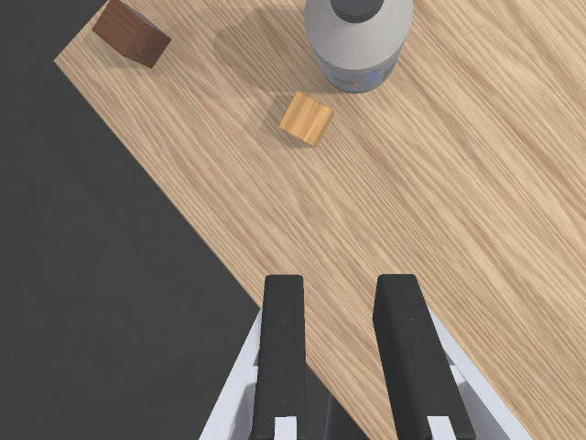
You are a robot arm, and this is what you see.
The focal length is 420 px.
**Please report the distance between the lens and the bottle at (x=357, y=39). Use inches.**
9.5 inches.

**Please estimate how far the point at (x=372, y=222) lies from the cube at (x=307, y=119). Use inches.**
4.3 inches.

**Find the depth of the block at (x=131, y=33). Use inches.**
13.1 inches.

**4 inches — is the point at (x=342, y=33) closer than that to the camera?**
No.

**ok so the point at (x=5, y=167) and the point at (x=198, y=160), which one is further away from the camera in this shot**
The point at (x=5, y=167).

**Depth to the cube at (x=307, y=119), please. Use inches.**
13.3 inches.

